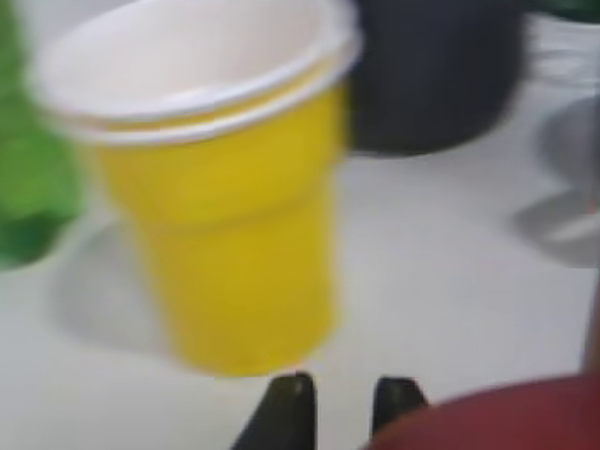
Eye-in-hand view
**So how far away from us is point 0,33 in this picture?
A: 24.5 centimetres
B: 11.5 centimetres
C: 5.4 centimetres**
A

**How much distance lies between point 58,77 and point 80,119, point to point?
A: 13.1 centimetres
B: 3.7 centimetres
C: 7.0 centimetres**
B

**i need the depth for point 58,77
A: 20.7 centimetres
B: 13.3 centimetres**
A

